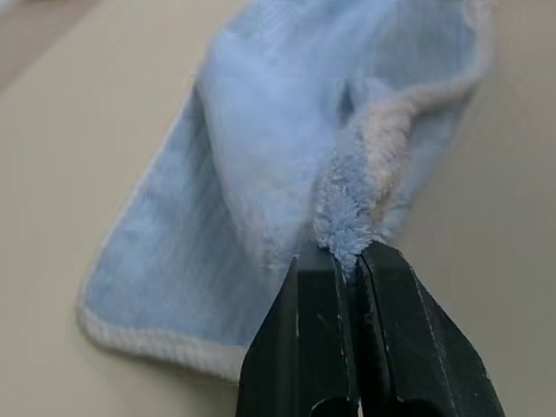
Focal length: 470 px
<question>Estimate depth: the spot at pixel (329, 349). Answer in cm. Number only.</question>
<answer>6.3</answer>
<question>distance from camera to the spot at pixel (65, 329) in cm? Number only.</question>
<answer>20.5</answer>
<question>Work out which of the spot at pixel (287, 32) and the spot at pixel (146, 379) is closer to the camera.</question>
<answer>spot at pixel (146, 379)</answer>
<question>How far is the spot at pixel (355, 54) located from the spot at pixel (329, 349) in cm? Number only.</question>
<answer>20.1</answer>
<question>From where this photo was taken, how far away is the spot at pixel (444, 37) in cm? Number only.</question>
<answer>22.3</answer>
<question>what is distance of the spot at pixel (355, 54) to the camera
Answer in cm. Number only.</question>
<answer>23.6</answer>
